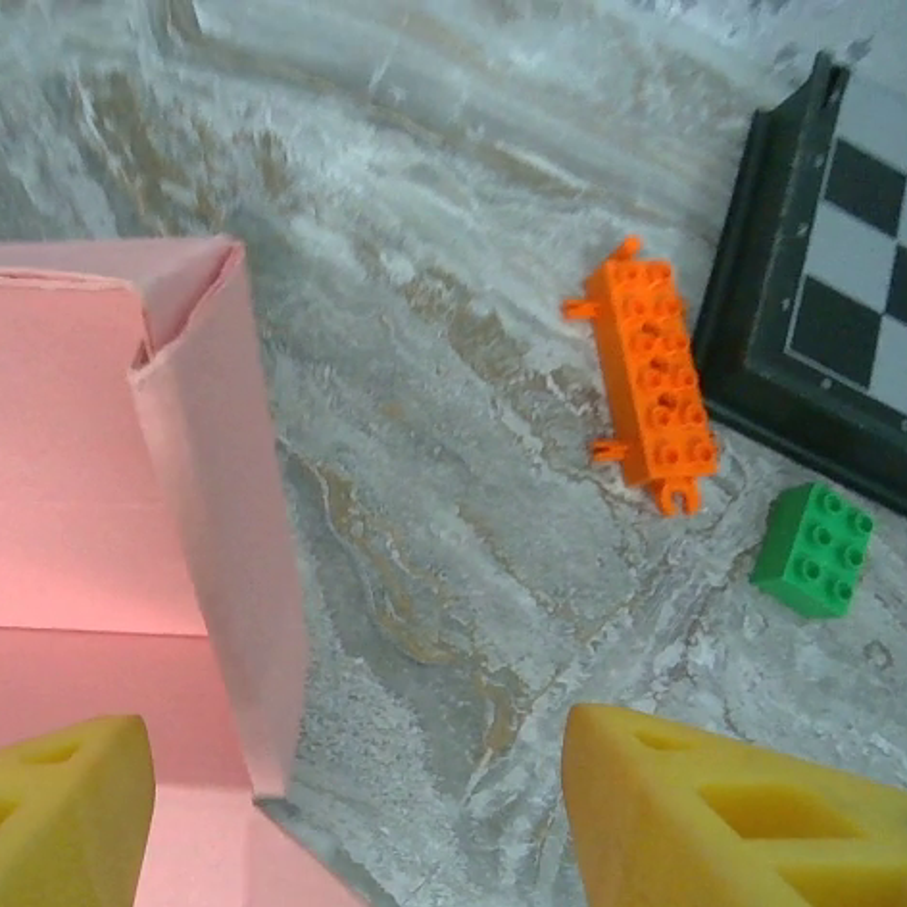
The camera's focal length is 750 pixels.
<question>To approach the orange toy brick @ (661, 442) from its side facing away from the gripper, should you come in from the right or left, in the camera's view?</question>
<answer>right</answer>
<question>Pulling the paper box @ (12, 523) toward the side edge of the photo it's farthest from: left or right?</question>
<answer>right</answer>
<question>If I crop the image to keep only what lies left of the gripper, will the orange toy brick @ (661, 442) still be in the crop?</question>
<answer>no</answer>
